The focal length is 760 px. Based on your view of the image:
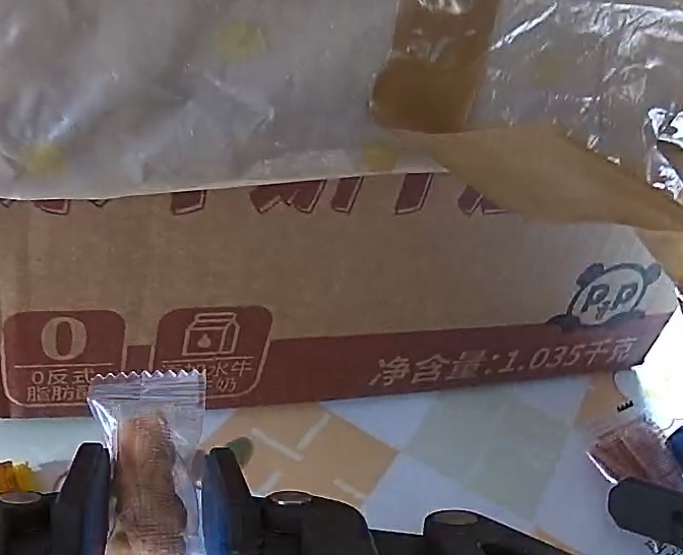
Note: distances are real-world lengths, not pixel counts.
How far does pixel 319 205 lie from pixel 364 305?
46 millimetres

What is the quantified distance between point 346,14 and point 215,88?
3.4cm

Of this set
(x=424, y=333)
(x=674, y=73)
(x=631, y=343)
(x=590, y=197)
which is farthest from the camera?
(x=631, y=343)

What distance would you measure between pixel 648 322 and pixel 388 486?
0.138 m

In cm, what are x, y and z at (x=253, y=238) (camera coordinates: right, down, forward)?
(-2.3, -1.0, 20.3)

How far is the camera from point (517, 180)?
0.184m

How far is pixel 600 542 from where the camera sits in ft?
0.835

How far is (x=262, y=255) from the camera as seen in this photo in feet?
0.684

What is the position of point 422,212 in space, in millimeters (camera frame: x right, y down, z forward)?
(23, -18, 218)

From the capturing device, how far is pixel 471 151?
0.601 ft

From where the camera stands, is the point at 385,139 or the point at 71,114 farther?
the point at 385,139

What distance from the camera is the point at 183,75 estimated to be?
0.162 metres

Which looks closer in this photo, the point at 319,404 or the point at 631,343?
the point at 319,404

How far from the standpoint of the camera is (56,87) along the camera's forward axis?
154 millimetres

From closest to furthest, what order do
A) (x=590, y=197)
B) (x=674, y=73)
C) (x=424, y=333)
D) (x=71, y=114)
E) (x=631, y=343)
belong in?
(x=71, y=114) → (x=590, y=197) → (x=674, y=73) → (x=424, y=333) → (x=631, y=343)

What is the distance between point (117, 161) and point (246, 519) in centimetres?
9.5

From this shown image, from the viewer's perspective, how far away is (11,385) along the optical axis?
21.1 cm

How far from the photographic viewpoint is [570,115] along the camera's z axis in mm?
209

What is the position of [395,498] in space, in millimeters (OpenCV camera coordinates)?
(20, 73, 248)

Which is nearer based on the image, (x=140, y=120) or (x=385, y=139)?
(x=140, y=120)

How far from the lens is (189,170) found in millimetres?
177

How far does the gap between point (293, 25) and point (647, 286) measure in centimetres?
19.2

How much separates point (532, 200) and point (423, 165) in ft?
0.100
